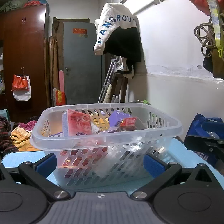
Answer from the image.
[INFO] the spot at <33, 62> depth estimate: 1.9 metres.
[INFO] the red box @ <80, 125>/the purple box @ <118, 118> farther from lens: The purple box.
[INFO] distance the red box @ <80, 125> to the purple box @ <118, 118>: 0.1 metres.
